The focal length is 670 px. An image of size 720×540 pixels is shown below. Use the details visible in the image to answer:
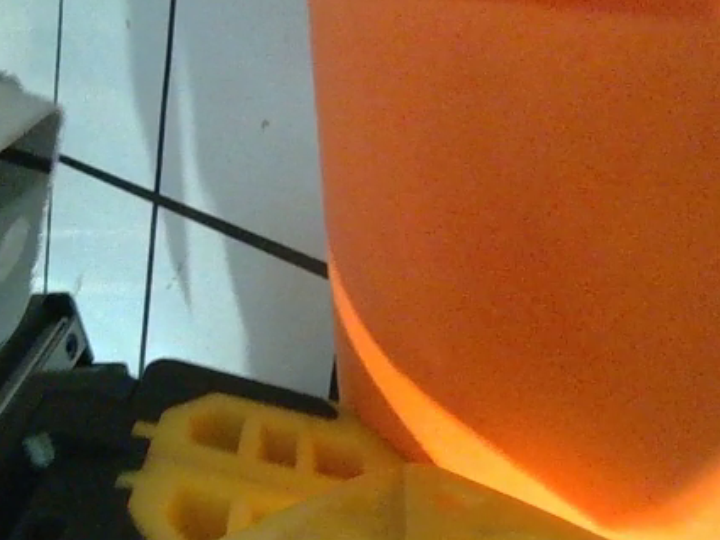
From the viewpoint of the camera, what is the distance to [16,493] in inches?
4.44

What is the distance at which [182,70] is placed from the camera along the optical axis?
209 mm

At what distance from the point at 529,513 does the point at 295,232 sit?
108mm

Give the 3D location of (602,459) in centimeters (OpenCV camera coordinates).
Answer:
(4.0, 3.1, 10.9)

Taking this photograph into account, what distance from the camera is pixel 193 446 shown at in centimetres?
12.1

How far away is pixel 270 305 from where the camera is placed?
0.180 metres

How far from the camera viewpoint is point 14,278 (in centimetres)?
11.9

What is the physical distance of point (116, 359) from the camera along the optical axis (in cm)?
25.6

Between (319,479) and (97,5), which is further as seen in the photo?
(97,5)

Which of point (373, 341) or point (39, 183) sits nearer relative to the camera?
point (39, 183)

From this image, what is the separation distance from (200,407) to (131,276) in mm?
126

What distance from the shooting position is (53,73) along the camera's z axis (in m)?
0.293

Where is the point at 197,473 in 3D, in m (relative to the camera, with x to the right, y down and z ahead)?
(-0.028, 0.034, 0.115)

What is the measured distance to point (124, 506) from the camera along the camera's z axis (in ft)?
0.349

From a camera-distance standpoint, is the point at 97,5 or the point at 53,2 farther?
the point at 53,2

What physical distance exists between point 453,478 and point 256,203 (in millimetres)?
114

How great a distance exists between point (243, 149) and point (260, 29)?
32 millimetres
